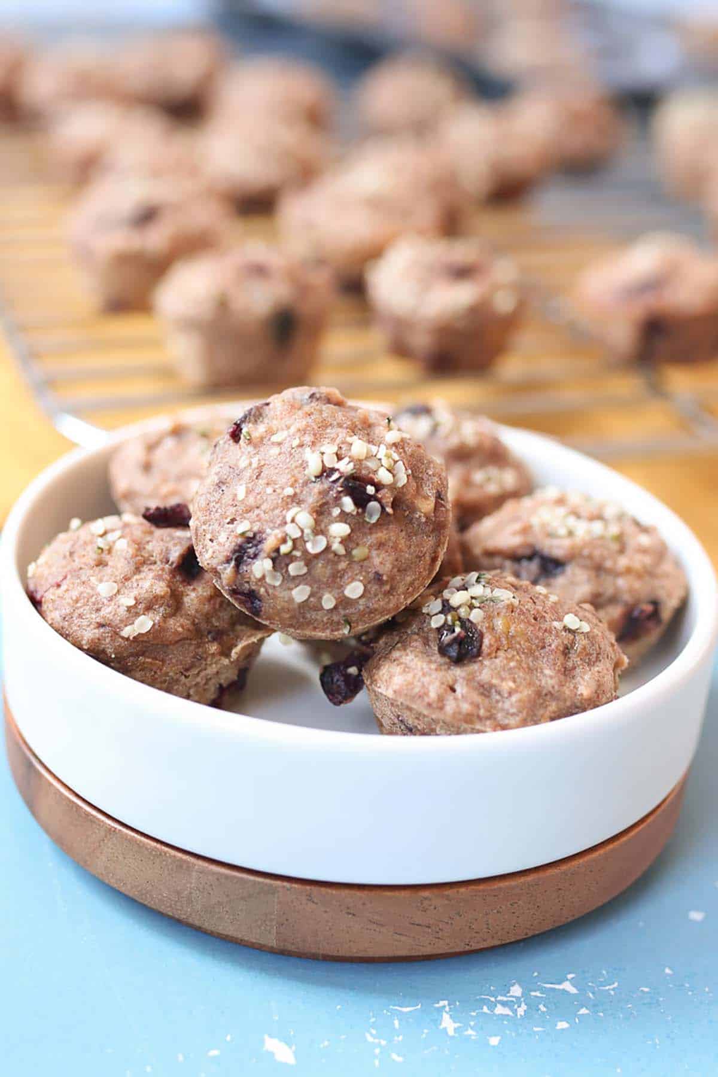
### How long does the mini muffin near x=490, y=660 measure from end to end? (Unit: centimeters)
I make the mini muffin near x=490, y=660 about 4.7 cm.

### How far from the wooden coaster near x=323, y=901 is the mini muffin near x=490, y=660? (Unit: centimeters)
5.3 cm

